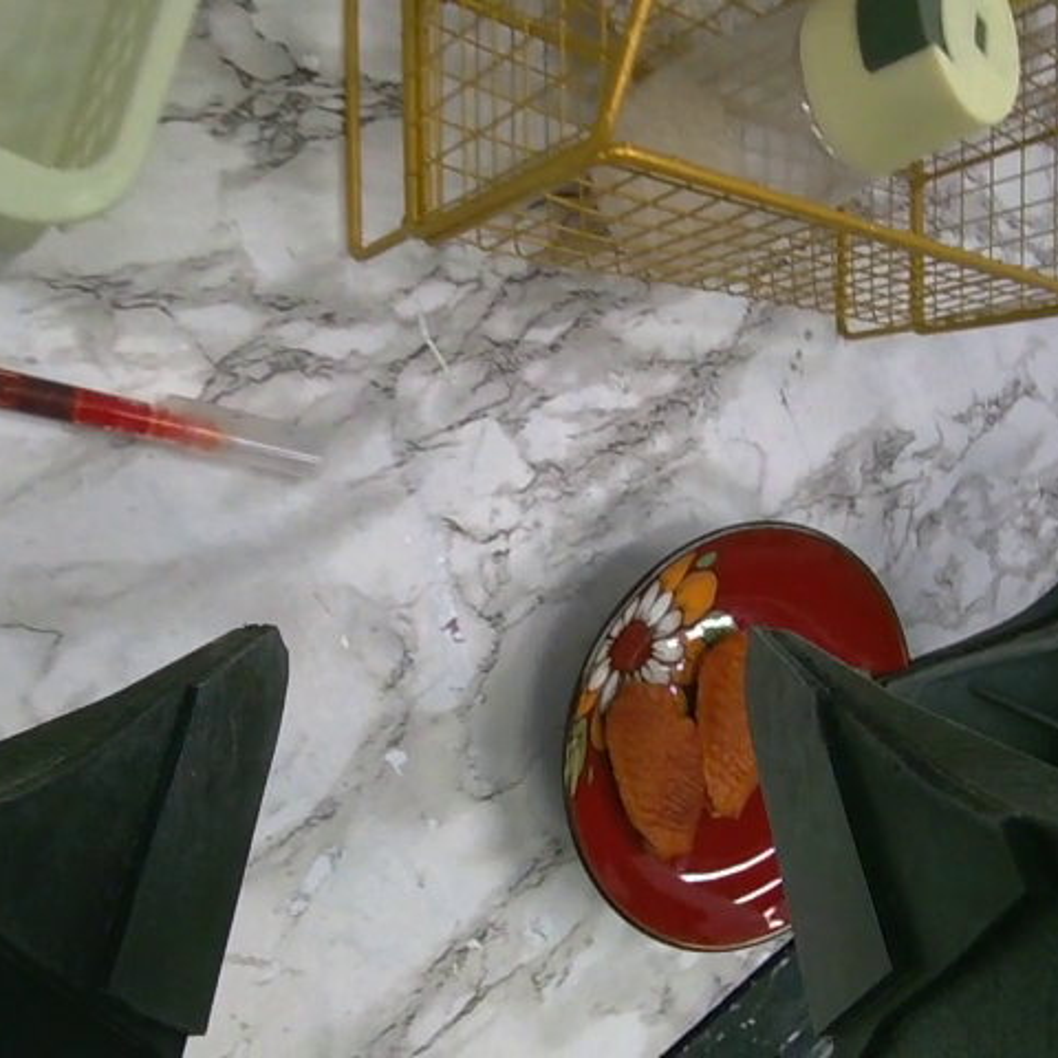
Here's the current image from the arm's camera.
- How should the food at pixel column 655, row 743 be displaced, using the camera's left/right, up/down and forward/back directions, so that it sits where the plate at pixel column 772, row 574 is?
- 0.047 m right; 0.058 m up; 0.027 m forward.
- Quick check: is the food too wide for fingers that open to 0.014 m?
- Yep.
